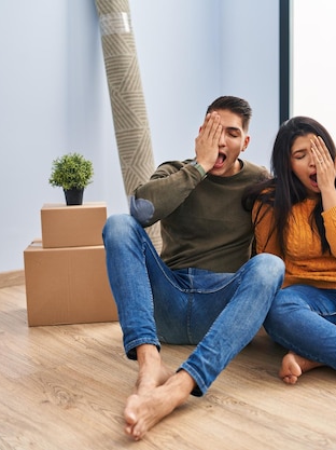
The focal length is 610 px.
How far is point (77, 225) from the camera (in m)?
2.195
